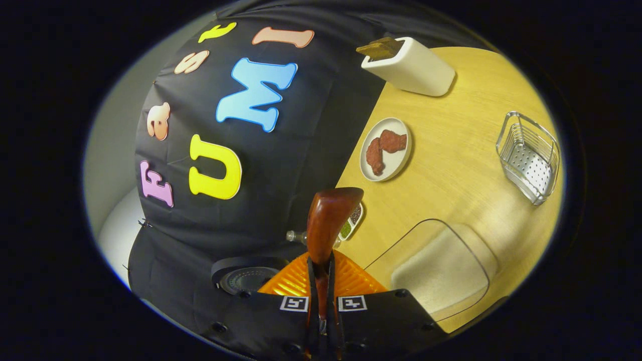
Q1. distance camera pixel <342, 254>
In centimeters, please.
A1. 12.5 centimeters

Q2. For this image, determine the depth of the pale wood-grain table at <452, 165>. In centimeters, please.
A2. 24.5 centimeters

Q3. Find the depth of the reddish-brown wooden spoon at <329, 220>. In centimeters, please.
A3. 9.7 centimeters

